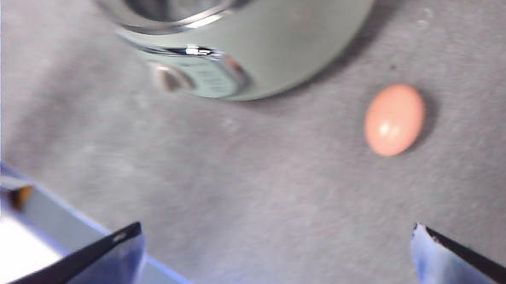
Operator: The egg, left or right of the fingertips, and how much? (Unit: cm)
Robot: right by 8.9 centimetres
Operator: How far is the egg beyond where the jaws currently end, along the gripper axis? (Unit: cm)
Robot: roughly 17.3 centimetres
